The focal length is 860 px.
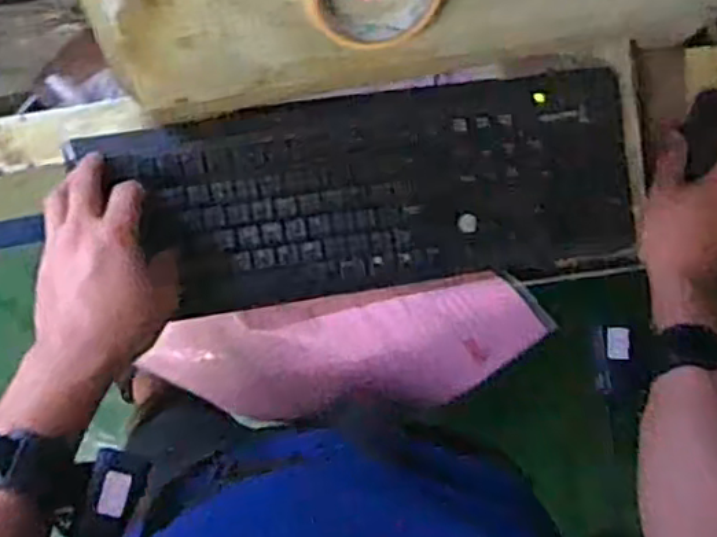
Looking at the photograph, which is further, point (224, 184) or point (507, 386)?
point (507, 386)

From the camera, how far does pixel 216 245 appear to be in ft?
2.21

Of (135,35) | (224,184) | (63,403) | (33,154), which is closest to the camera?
(63,403)

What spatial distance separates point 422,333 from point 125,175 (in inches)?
10.38

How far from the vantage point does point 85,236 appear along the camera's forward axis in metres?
0.58

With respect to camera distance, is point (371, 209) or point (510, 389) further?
point (510, 389)

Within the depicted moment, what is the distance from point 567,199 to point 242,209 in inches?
10.60

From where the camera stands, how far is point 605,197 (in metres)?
0.72

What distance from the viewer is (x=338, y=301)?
698 millimetres

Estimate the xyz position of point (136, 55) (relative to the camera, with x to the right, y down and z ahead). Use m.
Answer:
(-0.154, -0.148, 0.598)

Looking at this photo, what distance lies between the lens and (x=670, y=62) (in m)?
0.75

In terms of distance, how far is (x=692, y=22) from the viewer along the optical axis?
677 millimetres

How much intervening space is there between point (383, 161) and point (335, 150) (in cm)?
4.0

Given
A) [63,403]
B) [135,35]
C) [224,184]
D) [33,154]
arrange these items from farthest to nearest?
[33,154] → [224,184] → [135,35] → [63,403]

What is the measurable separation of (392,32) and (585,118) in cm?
20.3

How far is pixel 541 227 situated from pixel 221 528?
0.37 metres

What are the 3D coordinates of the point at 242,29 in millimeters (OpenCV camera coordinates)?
(-81, -167, 602)

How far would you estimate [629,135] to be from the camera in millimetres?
725

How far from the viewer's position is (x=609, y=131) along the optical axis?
726mm

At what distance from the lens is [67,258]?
0.58m

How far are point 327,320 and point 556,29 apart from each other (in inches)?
11.24

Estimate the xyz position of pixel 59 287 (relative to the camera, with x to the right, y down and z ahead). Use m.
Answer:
(-0.197, 0.013, 0.569)
